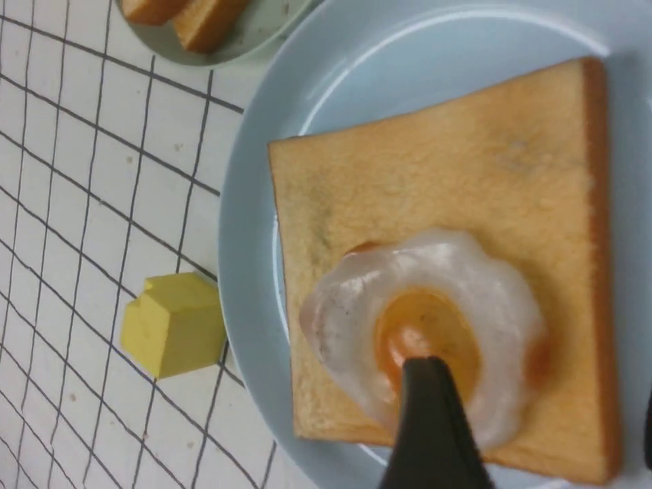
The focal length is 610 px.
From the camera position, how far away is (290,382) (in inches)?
10.15

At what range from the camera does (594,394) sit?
0.547 feet

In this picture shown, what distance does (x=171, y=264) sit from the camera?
1.052 feet

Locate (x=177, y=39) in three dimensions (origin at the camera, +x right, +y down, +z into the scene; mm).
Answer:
(-66, -91, 273)

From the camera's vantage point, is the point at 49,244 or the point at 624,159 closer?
the point at 624,159

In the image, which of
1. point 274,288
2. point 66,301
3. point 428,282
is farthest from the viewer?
point 66,301

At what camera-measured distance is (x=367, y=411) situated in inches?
8.25

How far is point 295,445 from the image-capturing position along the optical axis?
24.5cm

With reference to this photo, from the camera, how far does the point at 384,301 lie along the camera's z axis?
0.201 meters

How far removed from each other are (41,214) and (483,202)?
0.338 meters

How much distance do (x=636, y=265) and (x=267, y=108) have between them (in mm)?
142

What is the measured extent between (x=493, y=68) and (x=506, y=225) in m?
0.051

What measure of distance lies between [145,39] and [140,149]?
7.5 cm

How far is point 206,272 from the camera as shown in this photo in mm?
301

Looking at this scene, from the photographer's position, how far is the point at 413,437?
0.300 feet

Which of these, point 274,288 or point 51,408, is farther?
point 51,408

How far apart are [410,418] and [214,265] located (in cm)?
21.3

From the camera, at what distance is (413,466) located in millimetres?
87

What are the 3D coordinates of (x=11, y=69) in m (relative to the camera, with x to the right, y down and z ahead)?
(-0.220, -0.123, 0.428)

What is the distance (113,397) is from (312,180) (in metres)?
0.227

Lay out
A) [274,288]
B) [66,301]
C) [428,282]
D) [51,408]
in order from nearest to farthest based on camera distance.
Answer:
[428,282] → [274,288] → [66,301] → [51,408]

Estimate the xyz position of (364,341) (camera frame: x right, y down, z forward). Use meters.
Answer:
(0.013, 0.032, 0.202)

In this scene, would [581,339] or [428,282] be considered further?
[428,282]
